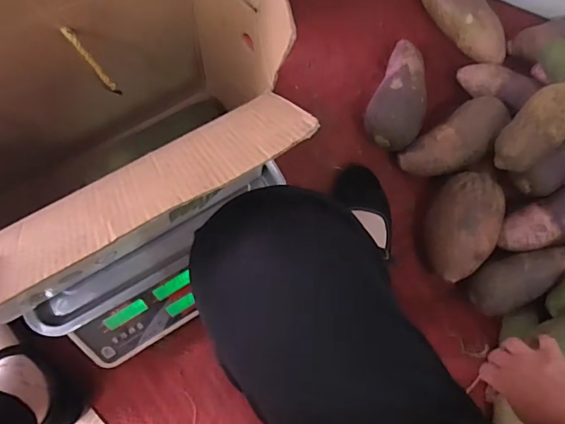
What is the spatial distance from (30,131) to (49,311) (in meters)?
0.218

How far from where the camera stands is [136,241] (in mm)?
569

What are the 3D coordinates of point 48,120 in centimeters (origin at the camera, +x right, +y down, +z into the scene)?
(-26.4, -10.5, 54.0)

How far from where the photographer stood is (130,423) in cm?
69.0

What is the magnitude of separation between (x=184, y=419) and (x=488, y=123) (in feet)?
1.991

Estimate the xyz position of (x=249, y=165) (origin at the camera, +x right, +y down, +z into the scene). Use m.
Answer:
(-0.019, -0.028, 0.281)

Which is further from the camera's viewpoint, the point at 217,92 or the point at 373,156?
the point at 373,156

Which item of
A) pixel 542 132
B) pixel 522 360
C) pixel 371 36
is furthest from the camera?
pixel 371 36

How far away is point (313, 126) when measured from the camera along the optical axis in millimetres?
287

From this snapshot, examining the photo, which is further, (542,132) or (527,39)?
(527,39)

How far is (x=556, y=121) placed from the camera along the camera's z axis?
615 millimetres

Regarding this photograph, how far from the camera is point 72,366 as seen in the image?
667mm

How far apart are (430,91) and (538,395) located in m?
0.468

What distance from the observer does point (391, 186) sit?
2.361 feet

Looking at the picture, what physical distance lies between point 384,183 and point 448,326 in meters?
0.233

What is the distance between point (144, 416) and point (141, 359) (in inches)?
3.26

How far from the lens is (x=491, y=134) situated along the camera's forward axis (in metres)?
0.668

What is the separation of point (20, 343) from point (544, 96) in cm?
77.4

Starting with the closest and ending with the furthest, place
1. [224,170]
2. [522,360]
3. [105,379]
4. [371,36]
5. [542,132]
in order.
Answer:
[224,170] < [522,360] < [542,132] < [105,379] < [371,36]

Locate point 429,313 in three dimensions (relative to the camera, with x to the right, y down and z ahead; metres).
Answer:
(0.220, 0.150, 0.706)

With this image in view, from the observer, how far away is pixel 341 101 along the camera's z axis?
2.403 ft

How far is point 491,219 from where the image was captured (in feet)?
2.108
